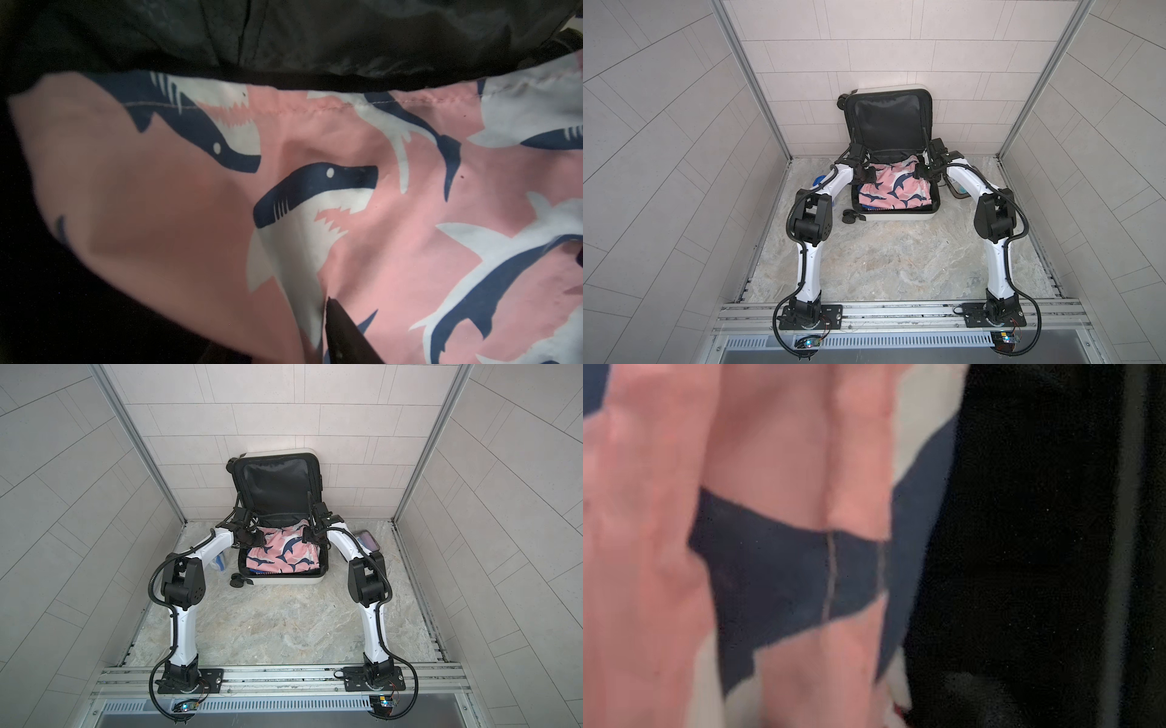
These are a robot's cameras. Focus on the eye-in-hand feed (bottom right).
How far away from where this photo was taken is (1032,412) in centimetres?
10.6

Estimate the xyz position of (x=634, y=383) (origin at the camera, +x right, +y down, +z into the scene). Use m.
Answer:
(-0.035, -0.022, 0.065)

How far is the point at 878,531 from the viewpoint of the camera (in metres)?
0.089

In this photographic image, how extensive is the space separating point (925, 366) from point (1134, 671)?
0.055 meters

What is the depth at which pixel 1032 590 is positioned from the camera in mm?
109

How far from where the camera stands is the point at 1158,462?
0.091m

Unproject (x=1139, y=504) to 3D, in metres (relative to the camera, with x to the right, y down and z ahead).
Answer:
(0.038, -0.007, 0.092)

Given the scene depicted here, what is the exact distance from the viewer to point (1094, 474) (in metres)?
0.097

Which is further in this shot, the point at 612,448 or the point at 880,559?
the point at 880,559

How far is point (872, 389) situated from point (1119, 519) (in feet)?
0.139

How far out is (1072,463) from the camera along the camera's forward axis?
10.1 centimetres

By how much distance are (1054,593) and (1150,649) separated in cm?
1.6

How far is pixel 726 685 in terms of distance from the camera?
0.268ft

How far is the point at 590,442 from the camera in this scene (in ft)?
0.208

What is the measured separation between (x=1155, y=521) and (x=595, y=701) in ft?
0.287

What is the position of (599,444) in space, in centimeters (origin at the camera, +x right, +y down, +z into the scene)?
(-3.9, -1.3, 6.4)

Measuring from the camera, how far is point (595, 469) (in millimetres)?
64
